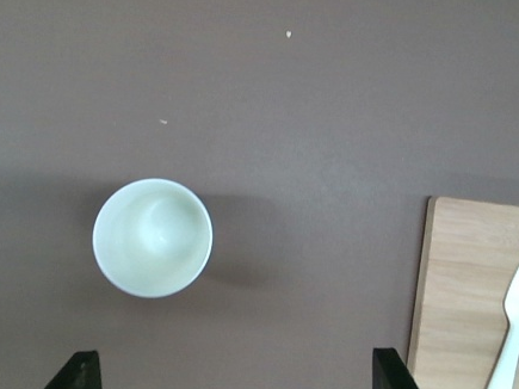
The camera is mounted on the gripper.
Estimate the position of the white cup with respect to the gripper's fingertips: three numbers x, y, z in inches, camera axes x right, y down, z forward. (-3.1, -1.0, 7.9)
